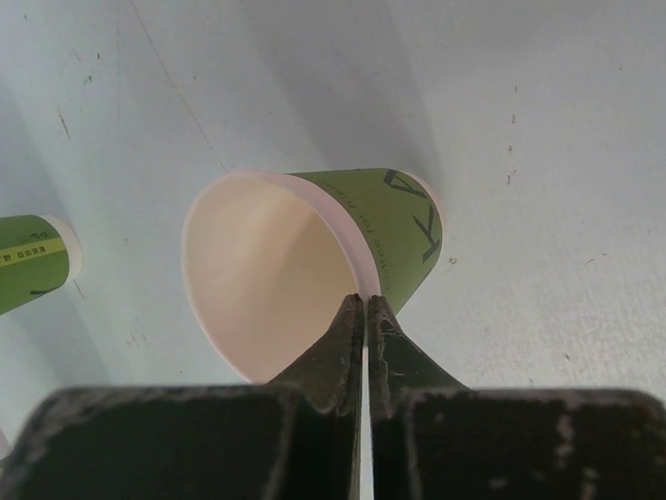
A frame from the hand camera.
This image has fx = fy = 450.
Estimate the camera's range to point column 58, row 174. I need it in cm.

38.9

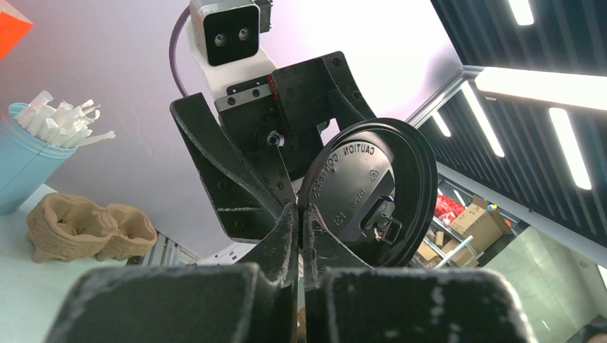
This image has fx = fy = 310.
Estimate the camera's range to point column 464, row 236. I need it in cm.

384.8

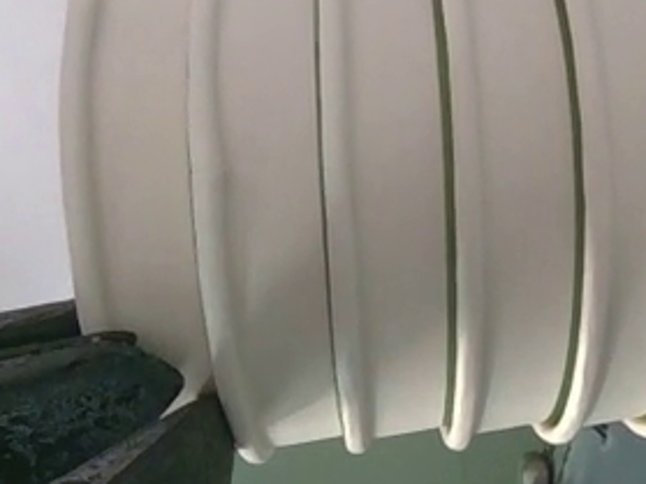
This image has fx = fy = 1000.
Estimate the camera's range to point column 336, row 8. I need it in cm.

13.8

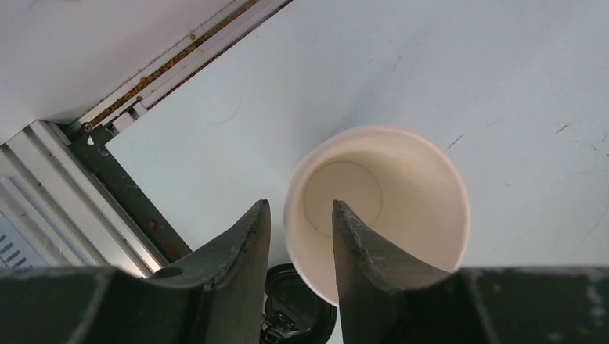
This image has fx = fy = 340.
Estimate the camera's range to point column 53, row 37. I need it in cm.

27.3

